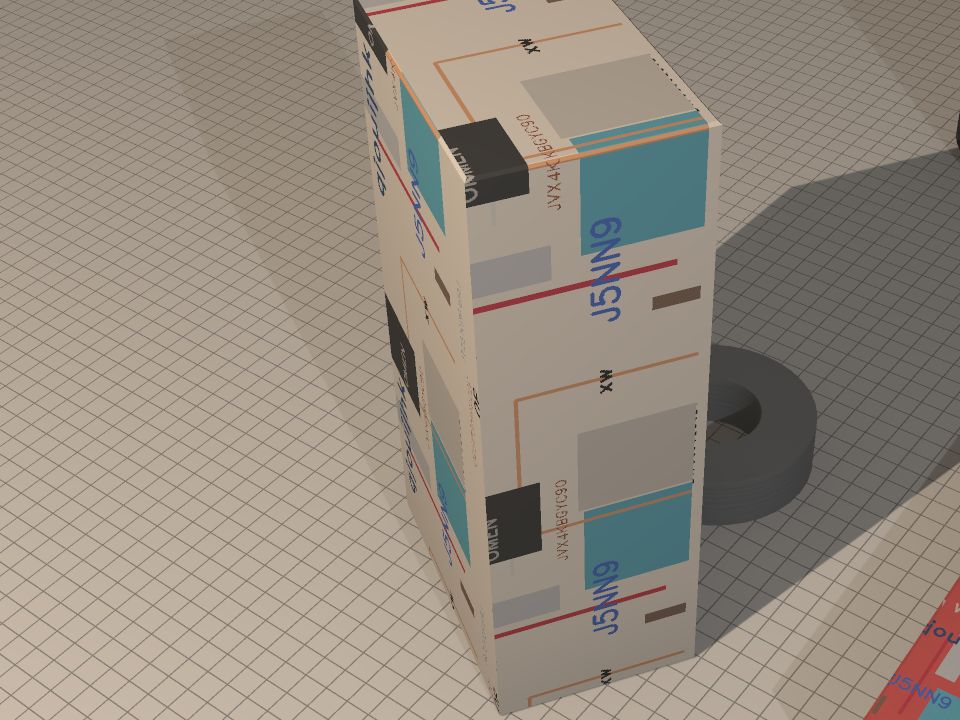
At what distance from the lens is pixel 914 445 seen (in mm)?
541

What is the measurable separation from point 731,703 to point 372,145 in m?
0.186

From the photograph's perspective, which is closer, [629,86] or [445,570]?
[629,86]

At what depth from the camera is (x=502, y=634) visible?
442mm

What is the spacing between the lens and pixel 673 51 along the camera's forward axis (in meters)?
0.750

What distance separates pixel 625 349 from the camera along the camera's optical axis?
1.287ft

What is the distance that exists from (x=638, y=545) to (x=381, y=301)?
0.208 meters

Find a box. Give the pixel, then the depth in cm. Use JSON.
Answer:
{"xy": [547, 325], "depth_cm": 38.0}

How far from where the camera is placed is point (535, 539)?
16.65 inches

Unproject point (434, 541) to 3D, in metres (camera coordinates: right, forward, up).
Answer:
(-0.014, 0.497, -0.055)

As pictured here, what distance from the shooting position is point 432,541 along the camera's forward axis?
501 mm

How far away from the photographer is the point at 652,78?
0.376m

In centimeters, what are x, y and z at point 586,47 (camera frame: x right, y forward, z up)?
(2.5, 38.9, 7.4)

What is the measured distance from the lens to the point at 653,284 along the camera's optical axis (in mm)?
383

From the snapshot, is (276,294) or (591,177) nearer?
(591,177)

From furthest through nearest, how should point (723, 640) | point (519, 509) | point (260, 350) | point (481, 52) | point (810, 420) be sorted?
point (260, 350)
point (810, 420)
point (723, 640)
point (519, 509)
point (481, 52)

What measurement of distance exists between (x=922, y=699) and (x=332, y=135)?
0.385 meters
